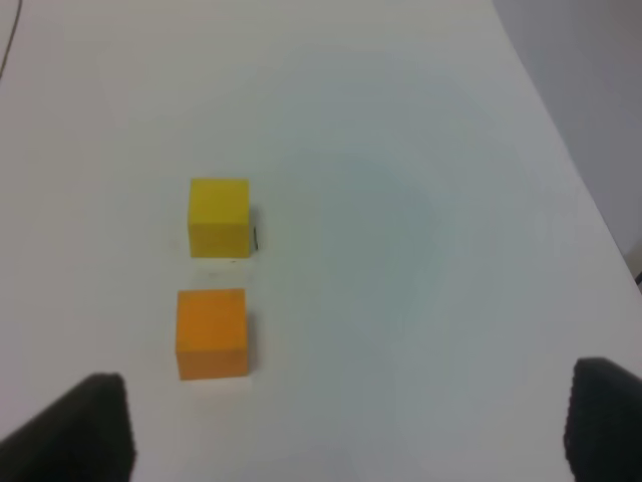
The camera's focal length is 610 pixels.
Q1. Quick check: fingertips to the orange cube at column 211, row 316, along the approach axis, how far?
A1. 8.5 inches.

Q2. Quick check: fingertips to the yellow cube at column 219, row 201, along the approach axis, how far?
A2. 11.7 inches.

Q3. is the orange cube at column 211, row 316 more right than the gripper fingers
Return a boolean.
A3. False

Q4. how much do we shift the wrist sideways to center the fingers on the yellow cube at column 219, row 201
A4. 2.5 inches left.

